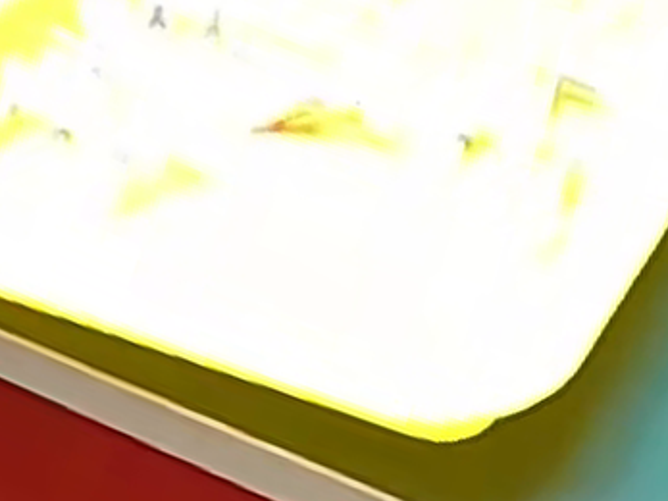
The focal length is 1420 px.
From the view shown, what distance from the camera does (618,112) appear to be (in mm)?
456

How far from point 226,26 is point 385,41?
5.9 cm

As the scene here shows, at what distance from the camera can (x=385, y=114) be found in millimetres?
466

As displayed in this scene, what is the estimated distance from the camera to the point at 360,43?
518mm

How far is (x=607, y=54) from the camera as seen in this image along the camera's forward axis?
48.4 cm

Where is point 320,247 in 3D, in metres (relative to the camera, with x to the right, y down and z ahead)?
(-0.004, -0.001, 0.439)

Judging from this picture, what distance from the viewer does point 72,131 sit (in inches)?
18.75

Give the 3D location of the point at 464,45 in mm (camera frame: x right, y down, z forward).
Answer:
(47, -73, 513)

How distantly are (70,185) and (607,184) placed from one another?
0.169 meters

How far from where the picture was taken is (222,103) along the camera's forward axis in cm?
48.7

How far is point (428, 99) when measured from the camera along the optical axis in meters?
0.474

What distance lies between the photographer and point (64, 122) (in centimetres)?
48.0

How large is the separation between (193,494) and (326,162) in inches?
9.37

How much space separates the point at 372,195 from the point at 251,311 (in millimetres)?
58

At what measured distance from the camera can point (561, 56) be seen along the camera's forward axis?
1.618ft

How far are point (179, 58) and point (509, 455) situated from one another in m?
0.222

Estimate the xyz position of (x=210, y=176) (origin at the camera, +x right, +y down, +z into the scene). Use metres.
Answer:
(-0.040, -0.024, 0.460)

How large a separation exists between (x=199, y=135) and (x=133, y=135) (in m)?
0.022
